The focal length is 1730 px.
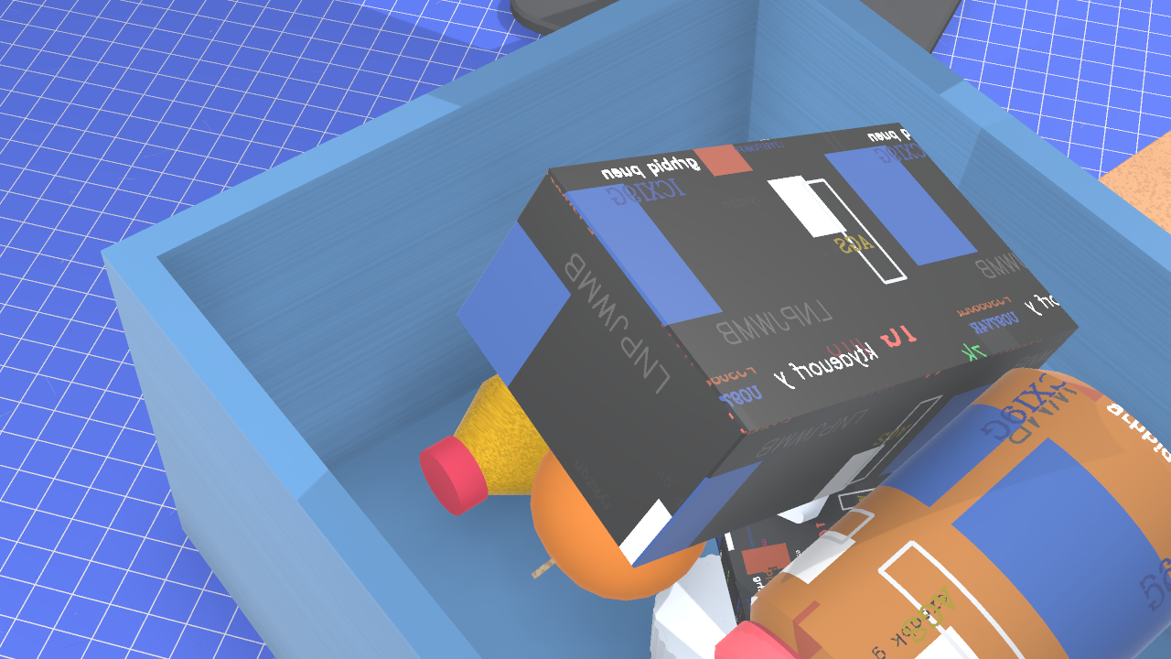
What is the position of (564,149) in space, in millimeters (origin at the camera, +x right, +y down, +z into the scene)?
(-9, -72, 691)

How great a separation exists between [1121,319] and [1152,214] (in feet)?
0.476

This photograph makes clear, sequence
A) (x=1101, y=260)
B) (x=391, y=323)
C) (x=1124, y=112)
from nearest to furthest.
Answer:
(x=1101, y=260) < (x=391, y=323) < (x=1124, y=112)

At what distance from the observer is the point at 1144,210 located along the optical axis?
29.44 inches

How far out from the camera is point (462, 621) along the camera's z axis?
0.686 meters

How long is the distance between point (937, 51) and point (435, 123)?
38.4 cm

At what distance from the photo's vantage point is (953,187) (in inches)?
23.37

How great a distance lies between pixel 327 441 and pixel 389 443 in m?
0.035

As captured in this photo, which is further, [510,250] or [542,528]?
[542,528]

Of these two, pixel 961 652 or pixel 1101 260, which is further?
pixel 1101 260

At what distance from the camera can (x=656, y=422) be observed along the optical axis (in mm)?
472

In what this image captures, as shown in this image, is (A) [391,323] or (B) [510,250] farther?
(A) [391,323]

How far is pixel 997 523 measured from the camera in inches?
19.21

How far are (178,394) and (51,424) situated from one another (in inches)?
7.32

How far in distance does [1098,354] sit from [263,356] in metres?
0.312

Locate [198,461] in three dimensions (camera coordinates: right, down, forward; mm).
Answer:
(-139, 47, 618)

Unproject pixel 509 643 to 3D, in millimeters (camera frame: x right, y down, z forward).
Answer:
(-30, 124, 680)

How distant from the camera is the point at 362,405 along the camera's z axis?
716mm

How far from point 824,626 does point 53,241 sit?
0.482m

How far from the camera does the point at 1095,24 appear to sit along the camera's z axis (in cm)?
93.6

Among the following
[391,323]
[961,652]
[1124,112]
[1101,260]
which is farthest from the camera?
[1124,112]

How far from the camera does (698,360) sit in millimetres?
460

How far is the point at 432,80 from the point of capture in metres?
0.899
